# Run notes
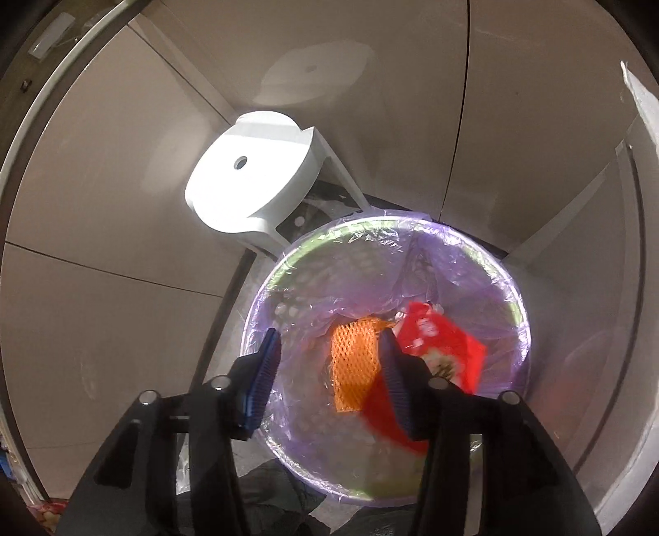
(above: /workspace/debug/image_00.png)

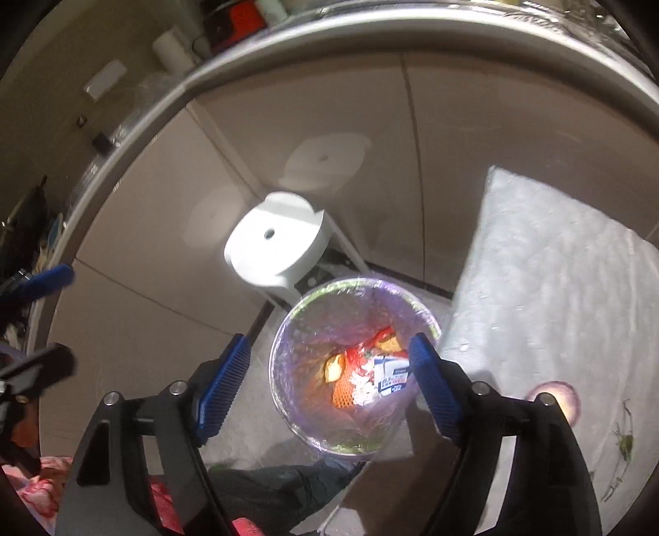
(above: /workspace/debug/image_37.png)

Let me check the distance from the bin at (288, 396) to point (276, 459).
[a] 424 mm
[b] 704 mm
b
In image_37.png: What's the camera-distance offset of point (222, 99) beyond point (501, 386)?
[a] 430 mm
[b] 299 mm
b
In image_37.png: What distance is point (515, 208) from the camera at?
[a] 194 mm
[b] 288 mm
a
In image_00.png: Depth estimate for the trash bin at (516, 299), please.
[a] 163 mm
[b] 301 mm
a
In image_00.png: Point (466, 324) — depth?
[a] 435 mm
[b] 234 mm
b
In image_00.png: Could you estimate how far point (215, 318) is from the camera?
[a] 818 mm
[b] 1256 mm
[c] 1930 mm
a
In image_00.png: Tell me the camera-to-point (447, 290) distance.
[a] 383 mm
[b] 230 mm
b
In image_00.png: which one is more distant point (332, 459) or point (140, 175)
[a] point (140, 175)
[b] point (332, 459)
a
